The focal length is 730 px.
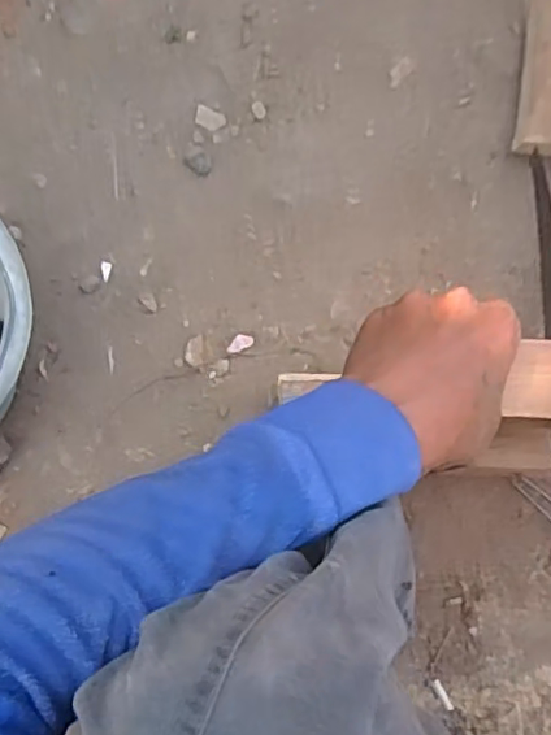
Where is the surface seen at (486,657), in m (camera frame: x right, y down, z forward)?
(0.194, 0.269, 0.669)

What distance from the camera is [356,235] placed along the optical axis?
743 mm

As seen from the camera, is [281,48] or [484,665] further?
[281,48]

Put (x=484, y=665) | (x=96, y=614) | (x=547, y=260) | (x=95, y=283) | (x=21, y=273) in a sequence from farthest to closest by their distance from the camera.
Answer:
1. (x=95, y=283)
2. (x=484, y=665)
3. (x=21, y=273)
4. (x=547, y=260)
5. (x=96, y=614)

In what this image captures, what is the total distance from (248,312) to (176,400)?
112 mm

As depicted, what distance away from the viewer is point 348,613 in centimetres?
24.2

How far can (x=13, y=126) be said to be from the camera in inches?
29.51

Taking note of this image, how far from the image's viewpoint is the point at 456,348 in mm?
394

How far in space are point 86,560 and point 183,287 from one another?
50.8 centimetres

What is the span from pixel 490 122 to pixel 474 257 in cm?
12.5

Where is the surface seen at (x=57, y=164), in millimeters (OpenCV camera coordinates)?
(-219, -198, 748)

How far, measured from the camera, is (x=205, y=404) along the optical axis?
0.719 metres

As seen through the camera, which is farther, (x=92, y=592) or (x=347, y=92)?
(x=347, y=92)

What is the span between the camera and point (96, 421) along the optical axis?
0.711m

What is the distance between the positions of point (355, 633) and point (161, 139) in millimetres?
622

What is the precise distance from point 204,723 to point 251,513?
130 mm

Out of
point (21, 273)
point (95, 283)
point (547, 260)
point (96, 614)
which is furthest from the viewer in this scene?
point (95, 283)

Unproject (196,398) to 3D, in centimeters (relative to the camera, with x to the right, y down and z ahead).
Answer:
(-7.9, 3.2, 71.7)

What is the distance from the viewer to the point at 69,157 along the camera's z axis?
2.459 feet

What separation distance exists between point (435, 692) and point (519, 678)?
7.5cm

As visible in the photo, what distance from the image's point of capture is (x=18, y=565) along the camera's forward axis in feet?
0.792

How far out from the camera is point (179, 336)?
0.727m

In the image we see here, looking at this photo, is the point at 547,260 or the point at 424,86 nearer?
the point at 547,260
